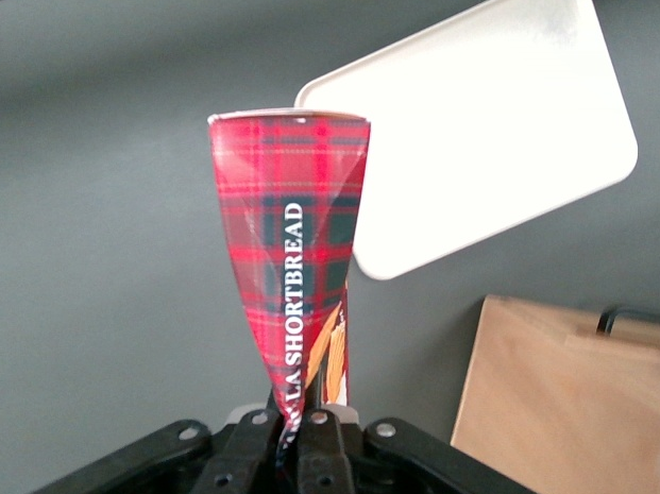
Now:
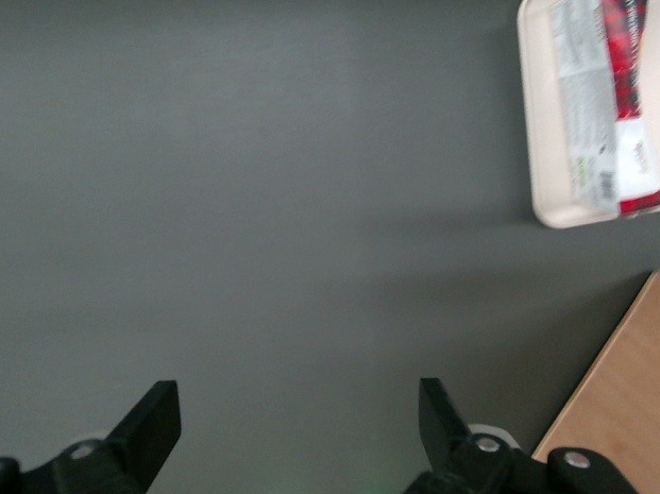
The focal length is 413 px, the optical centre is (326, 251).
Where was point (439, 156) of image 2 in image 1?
hidden
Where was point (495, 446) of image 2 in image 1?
on the gripper
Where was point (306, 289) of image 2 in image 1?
[183, 382]
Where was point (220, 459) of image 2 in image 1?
out of view
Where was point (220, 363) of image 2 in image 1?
hidden
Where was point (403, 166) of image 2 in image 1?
hidden
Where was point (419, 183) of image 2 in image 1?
hidden
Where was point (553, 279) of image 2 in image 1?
[401, 324]
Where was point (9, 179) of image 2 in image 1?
out of view
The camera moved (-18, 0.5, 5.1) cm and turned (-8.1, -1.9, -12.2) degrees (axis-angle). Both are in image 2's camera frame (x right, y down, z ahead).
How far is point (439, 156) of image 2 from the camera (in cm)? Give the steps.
In image 1: hidden, so can't triangulate
Depth by eye ~ 48.4 cm
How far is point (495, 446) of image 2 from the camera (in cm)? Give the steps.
In image 1: it moves with the camera, so can't triangulate
Depth by eye ~ 10.1 cm
